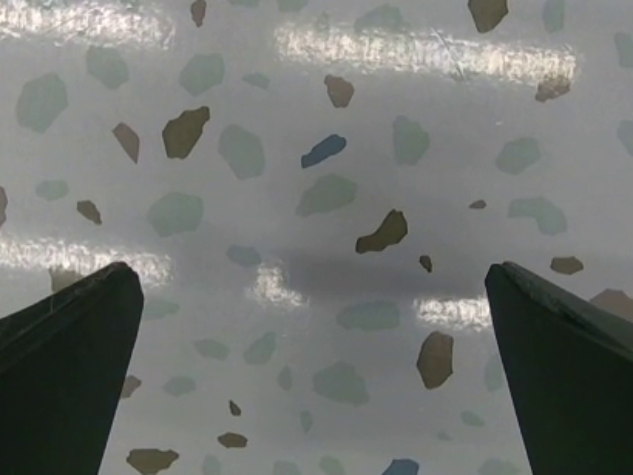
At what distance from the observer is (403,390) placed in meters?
0.212

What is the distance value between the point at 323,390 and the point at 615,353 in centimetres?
13.6

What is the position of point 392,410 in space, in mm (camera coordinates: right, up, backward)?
(26, -60, -214)

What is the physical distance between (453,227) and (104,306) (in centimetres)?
11.6

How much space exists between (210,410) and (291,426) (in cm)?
2.9

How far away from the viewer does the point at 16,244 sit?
0.211 meters

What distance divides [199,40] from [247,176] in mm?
46

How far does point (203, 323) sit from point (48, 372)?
4.37 inches

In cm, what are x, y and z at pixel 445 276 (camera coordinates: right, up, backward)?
(4.3, -1.3, -20.3)

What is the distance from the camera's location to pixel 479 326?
20.5 cm

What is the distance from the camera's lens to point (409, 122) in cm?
19.3

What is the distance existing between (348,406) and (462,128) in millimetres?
102

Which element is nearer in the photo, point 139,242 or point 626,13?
point 626,13

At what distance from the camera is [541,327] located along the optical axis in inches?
4.59

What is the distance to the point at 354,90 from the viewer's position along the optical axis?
19.2 centimetres

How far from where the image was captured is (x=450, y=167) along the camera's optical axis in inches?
7.67

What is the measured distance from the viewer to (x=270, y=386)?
21.5 centimetres

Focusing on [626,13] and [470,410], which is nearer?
[626,13]

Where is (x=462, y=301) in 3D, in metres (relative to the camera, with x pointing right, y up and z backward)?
(0.049, -0.021, -0.204)

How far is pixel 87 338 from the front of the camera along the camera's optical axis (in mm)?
118

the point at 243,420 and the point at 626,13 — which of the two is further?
the point at 243,420
